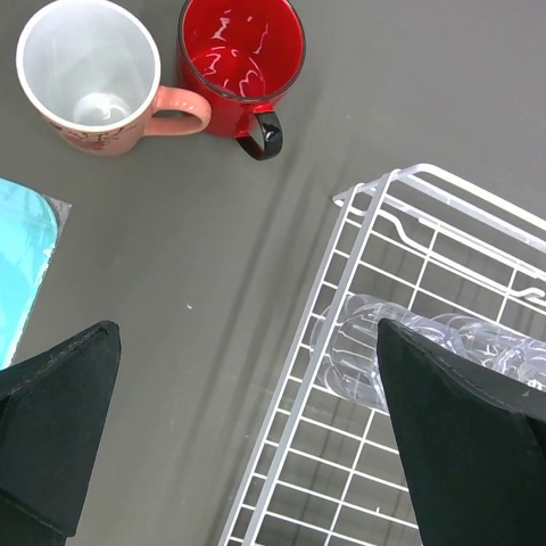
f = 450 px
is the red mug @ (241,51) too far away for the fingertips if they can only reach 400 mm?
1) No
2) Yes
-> 1
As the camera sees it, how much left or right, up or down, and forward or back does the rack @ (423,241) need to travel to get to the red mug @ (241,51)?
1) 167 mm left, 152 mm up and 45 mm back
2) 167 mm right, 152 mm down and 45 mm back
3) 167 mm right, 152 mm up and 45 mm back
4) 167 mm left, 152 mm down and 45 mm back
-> 1
